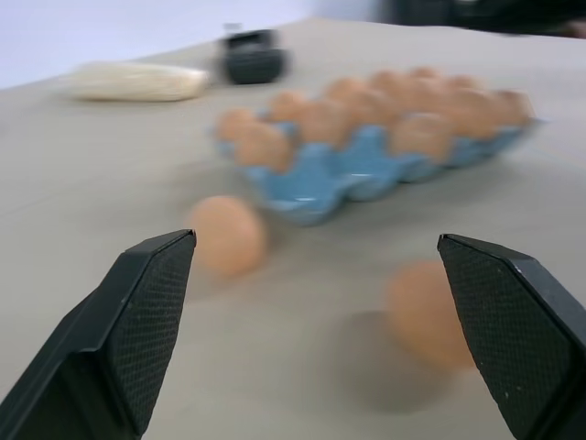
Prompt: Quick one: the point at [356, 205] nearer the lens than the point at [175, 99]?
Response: yes

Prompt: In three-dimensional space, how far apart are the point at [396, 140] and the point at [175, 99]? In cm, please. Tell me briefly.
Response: 31.5cm or so.

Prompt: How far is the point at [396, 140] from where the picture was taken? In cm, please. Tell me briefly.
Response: 24.5cm.

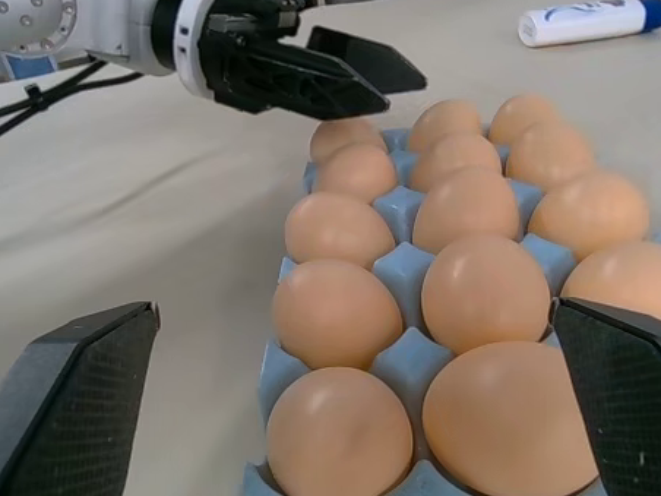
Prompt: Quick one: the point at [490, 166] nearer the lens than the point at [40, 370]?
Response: no

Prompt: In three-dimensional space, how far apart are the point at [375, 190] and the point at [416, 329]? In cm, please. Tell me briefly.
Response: 9.9cm or so.

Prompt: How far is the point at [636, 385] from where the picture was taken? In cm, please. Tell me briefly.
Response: 7.7cm.

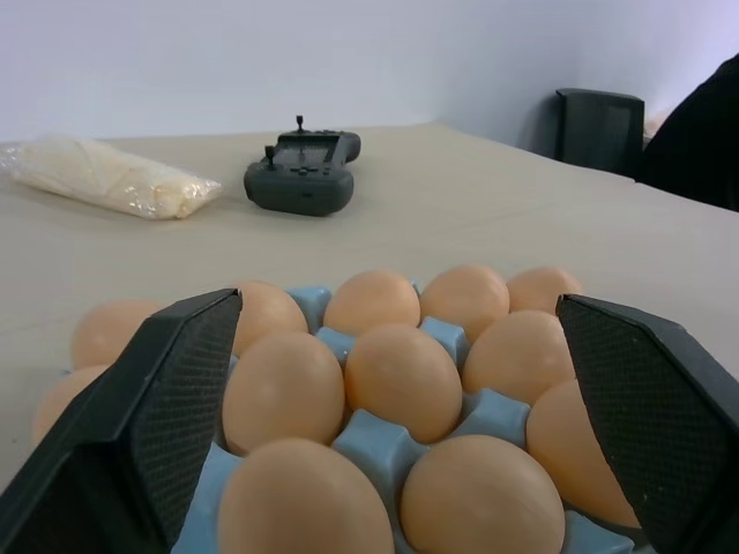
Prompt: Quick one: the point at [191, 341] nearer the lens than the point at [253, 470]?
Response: yes

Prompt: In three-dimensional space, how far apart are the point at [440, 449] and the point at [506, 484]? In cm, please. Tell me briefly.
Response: 2.2cm or so.

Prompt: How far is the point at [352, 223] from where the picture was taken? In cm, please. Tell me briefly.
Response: 41.2cm.

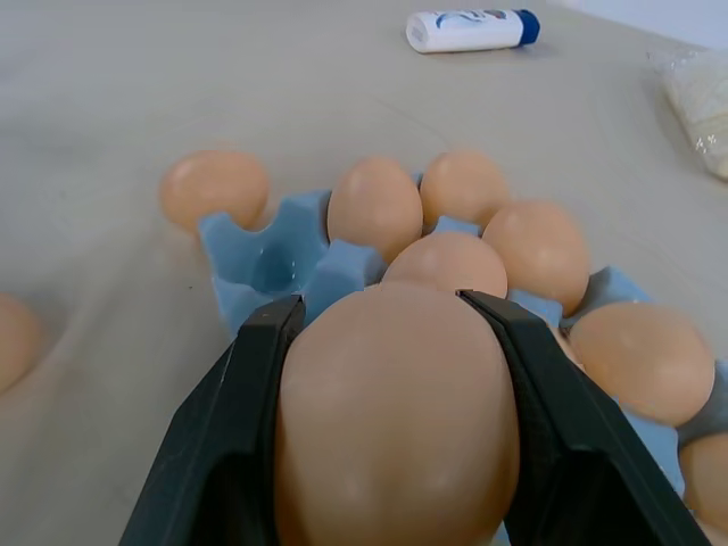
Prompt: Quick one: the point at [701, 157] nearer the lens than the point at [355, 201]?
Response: no

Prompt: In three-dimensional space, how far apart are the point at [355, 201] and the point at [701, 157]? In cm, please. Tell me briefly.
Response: 27.1cm or so.

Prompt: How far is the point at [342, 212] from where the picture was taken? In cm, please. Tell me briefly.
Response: 19.2cm.

